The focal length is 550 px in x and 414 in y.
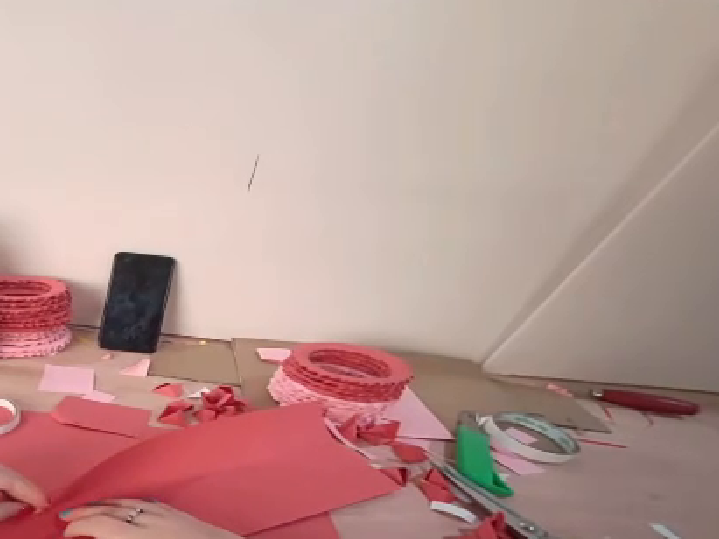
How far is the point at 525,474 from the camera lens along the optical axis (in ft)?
1.914

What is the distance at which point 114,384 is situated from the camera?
1.770 feet

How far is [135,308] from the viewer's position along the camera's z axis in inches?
26.00

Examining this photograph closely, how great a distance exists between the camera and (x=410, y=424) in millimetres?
618

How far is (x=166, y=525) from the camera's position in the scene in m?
0.285

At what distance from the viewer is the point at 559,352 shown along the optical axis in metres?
0.887

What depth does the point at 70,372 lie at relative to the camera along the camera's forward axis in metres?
0.544

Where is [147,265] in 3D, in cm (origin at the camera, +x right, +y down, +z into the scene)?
(-24.6, -2.1, 67.7)

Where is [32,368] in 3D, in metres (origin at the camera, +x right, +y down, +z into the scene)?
(-0.337, 0.126, 0.527)

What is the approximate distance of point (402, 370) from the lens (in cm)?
63.0

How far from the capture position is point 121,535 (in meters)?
0.269

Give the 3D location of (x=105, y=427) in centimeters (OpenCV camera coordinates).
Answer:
(-20.7, 17.7, 43.7)

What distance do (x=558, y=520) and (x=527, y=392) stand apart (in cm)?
31.0
